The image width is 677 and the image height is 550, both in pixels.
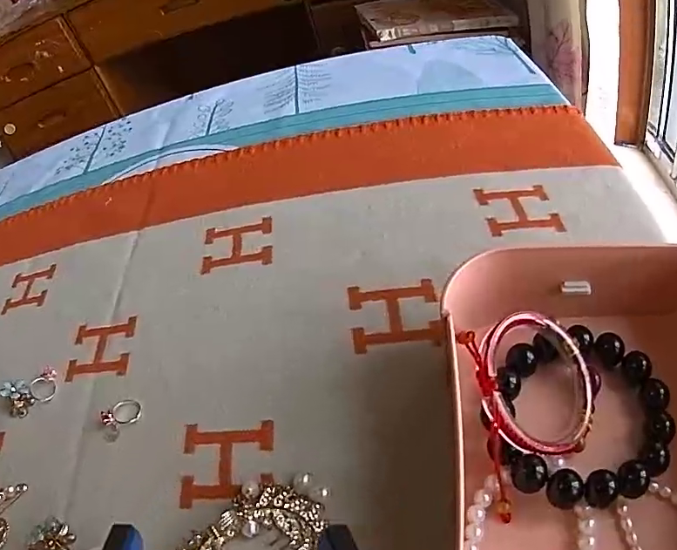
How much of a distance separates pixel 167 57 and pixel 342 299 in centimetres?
113.3

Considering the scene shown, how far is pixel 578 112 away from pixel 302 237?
24.4 centimetres

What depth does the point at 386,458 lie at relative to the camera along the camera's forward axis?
0.218 m

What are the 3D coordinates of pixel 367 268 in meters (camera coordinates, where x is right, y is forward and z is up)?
(0.016, 0.298, 0.004)

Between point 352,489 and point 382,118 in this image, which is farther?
point 382,118

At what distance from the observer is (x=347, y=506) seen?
20.6 cm

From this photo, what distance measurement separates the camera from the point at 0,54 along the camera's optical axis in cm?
100.8

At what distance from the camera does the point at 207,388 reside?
0.261 meters

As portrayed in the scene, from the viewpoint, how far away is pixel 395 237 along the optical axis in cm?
31.0

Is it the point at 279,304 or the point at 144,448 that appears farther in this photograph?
the point at 279,304

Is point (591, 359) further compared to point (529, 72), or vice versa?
point (529, 72)

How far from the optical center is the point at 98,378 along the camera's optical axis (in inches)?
11.03

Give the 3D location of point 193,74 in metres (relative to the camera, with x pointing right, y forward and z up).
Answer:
(-0.335, 1.256, 0.523)

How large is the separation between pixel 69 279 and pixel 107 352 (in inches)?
3.68

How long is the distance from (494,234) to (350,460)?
6.11 inches

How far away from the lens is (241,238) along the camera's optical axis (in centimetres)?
33.7

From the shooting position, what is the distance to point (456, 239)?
0.301 metres
